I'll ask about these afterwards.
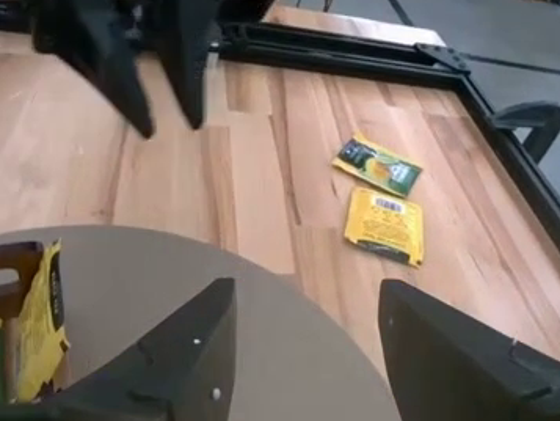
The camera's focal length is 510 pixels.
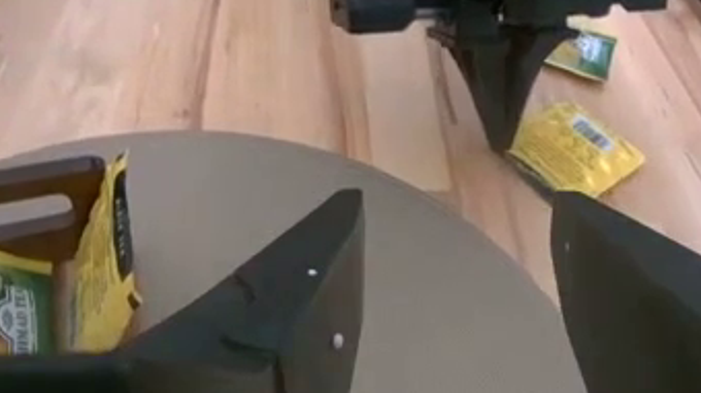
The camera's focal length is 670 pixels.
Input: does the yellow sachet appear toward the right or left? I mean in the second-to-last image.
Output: Right
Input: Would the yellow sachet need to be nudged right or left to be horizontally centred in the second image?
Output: Left
